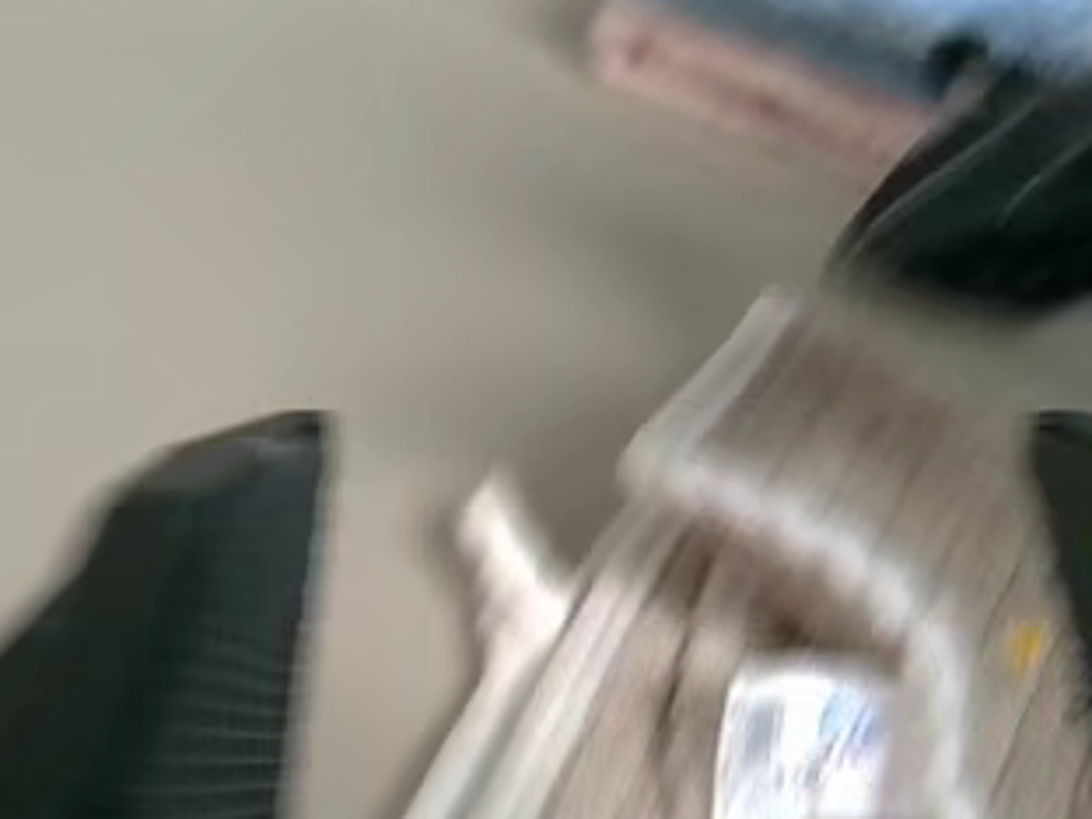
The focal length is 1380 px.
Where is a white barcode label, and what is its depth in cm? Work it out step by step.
Position in the image: (803, 722)
Edge pixels: (720, 749), (888, 753)
Apparent size = sqrt((888 - 720)^2 + (753 - 749)^2) = 168 px
Actual size: about 2.5 cm
Depth = focal length * actual size / apparent size = 1380 * 2.5 / 168 = 20.5 cm
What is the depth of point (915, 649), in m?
0.213
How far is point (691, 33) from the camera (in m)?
0.456
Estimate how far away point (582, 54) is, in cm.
44.0
